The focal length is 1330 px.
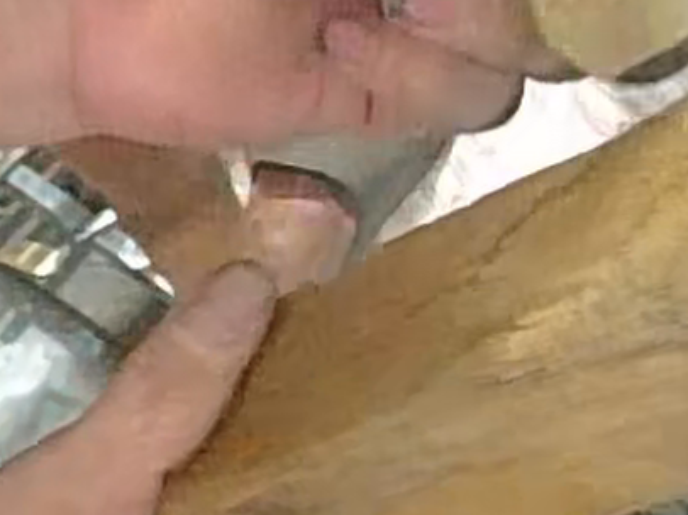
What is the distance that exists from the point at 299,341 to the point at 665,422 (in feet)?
0.243

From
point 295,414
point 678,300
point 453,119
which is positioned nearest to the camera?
point 678,300

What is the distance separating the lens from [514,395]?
207 mm

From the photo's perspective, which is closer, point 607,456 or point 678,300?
point 678,300

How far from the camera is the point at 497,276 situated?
0.220m

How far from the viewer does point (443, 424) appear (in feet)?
0.705

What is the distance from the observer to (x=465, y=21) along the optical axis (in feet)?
0.806

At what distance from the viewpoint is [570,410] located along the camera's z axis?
0.680 ft

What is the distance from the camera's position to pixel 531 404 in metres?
0.208

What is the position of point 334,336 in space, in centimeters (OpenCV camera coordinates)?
(-0.2, 1.5, 24.5)

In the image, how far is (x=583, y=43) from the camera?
234 mm

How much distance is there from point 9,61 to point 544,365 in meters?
0.135

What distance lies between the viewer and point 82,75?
0.274 m

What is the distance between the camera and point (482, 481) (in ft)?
0.737

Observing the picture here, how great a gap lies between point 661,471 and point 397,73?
0.091 metres

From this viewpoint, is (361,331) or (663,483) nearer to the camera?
(663,483)

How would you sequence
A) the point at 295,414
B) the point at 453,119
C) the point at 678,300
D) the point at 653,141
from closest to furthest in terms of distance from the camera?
the point at 678,300
the point at 653,141
the point at 295,414
the point at 453,119

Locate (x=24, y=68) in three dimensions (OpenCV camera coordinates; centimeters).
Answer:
(-6.5, -3.8, 27.6)

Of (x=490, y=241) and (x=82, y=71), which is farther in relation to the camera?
(x=82, y=71)

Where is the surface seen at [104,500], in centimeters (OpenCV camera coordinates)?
(-4.4, 4.5, 24.5)

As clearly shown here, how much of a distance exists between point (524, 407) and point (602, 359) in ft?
0.054

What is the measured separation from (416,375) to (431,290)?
0.72 inches
